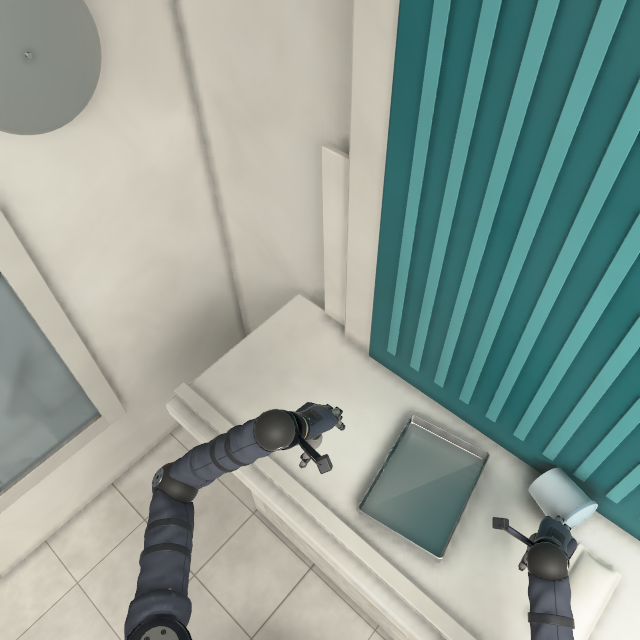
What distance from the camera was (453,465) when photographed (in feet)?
4.450

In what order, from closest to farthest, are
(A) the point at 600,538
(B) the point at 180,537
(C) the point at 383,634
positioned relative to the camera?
(B) the point at 180,537 → (A) the point at 600,538 → (C) the point at 383,634

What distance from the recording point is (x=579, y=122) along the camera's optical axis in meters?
0.753

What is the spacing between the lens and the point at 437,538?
1.244m

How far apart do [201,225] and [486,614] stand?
4.788 feet

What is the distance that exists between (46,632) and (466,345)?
73.69 inches

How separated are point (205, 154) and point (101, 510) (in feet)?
5.017

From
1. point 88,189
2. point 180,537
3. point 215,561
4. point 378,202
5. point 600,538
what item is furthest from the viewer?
point 215,561

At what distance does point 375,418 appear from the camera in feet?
4.753

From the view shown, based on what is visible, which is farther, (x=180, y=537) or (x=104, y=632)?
(x=104, y=632)

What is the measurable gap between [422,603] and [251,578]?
43.13 inches

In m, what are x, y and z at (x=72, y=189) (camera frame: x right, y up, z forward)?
(-0.674, 0.356, 1.438)

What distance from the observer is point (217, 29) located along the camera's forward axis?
4.368ft

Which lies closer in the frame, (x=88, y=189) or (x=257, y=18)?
(x=257, y=18)

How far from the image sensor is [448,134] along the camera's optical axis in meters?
0.916

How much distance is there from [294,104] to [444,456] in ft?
3.184

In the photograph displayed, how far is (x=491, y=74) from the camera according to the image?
79.9cm

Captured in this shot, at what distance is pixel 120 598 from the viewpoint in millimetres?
2007

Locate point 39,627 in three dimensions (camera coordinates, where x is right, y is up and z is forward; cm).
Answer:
(-103.7, -113.7, 195.1)

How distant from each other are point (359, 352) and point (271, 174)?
58.9cm

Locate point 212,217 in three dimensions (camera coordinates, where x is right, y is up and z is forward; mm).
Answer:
(-390, 371, 1913)

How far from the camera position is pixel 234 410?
4.835 feet

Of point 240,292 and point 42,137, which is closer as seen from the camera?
point 42,137
